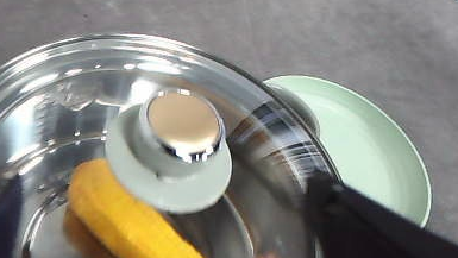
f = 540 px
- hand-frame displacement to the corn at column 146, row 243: 1.2 cm to the left, 13.3 cm down and 15.5 cm forward
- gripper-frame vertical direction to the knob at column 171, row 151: down
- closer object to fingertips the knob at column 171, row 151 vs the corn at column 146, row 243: the knob
